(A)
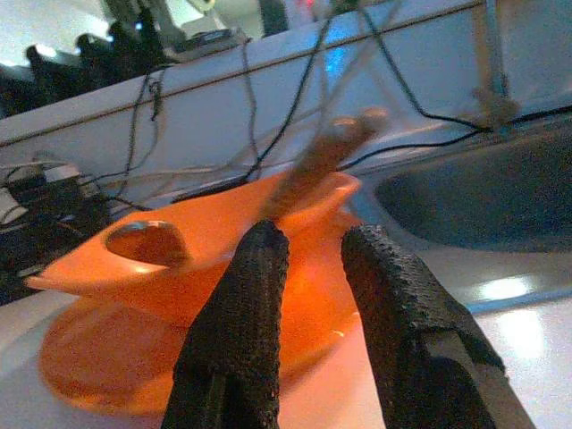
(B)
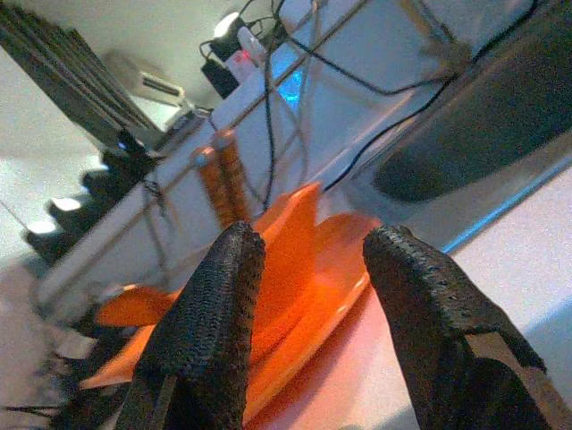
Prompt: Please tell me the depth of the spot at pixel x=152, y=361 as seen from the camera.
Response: 6.2 cm

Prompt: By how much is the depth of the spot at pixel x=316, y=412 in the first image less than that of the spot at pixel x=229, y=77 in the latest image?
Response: 55.3 cm

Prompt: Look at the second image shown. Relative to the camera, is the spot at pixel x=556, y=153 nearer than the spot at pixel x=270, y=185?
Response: yes

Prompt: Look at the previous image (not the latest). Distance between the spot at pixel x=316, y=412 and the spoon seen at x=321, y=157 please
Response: 9.2 cm

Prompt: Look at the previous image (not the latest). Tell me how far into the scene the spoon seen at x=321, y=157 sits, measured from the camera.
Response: 11.5 cm

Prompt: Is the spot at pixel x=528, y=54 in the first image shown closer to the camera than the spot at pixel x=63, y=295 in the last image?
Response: yes

